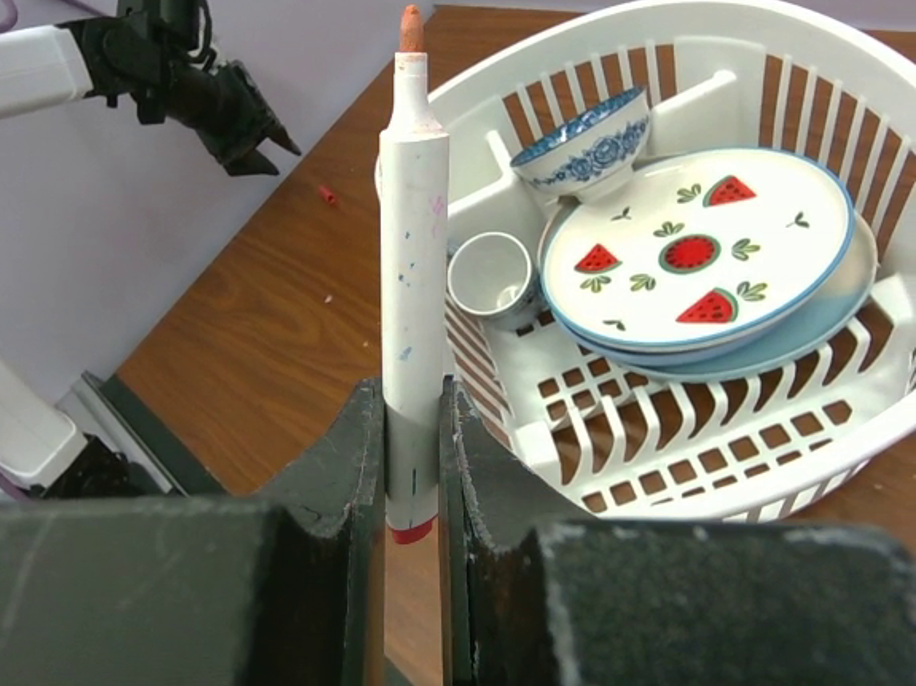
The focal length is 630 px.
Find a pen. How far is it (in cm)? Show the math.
Position in the image: (411, 245)
Opposite edges: (381, 274), (445, 274)
Size in pixels = 445 - 381 = 64 px
True size ≈ 1.2 cm
Distance = focal length * true size / size in pixels = 630 * 1.2 / 64 = 11.8 cm
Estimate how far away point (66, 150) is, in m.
0.69
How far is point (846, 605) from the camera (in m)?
0.03
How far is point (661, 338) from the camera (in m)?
0.40
